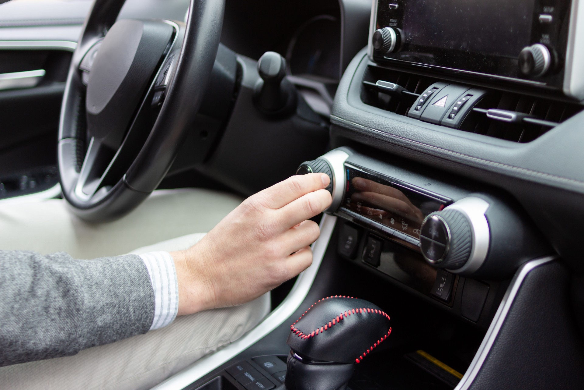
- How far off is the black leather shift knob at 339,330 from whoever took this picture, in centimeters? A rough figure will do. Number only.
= 68
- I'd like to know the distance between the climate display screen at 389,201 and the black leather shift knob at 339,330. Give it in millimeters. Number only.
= 162
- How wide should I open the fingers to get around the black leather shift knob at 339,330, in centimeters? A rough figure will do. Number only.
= 6
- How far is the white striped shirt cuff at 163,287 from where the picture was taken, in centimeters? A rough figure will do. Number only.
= 73
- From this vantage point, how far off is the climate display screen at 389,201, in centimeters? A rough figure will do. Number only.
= 78
